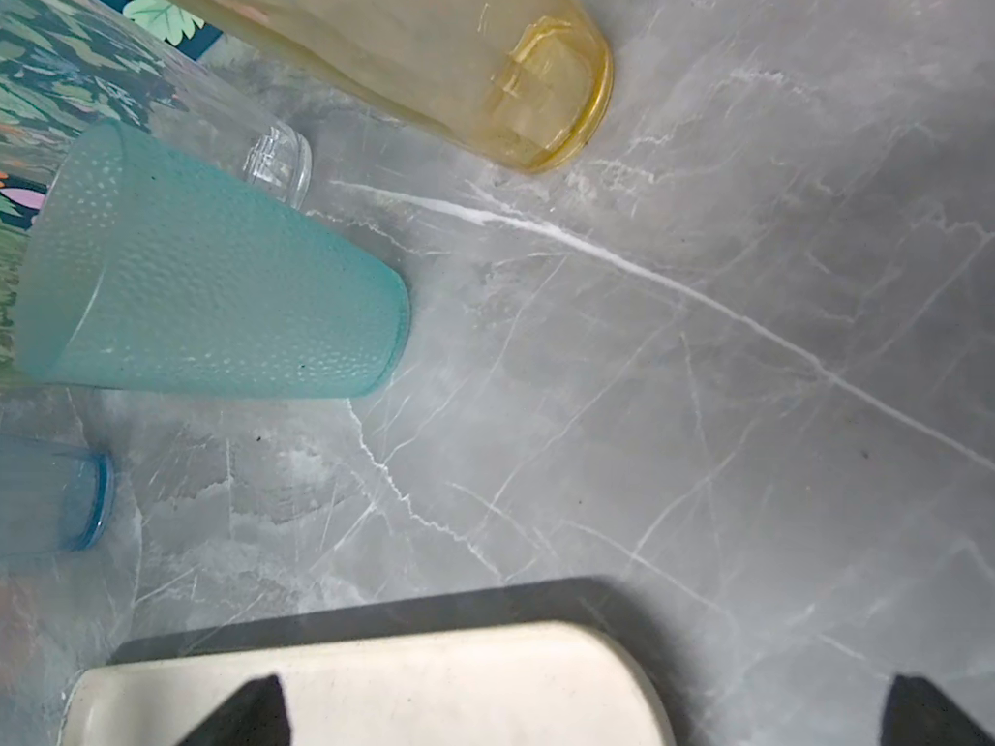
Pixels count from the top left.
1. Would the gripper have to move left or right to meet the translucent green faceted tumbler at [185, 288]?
left
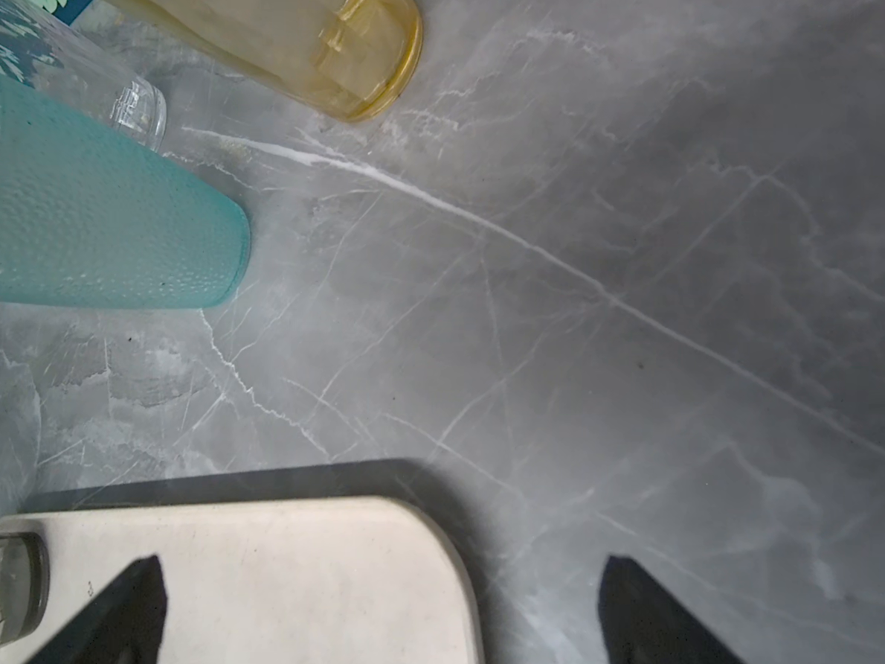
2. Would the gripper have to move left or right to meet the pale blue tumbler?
left
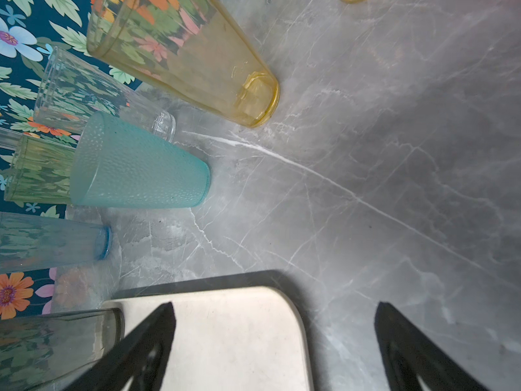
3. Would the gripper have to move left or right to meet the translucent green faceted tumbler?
left
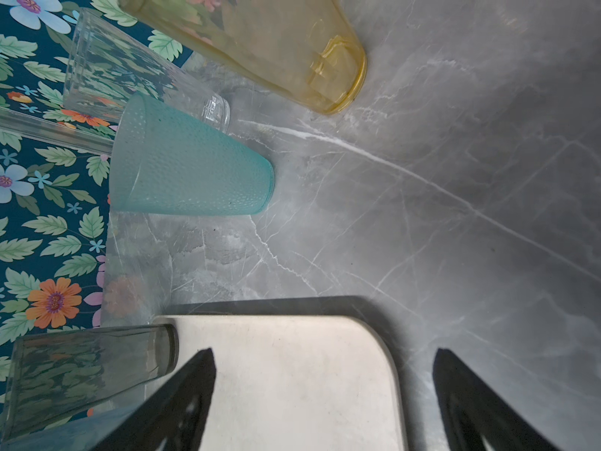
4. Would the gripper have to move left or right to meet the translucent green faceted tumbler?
left
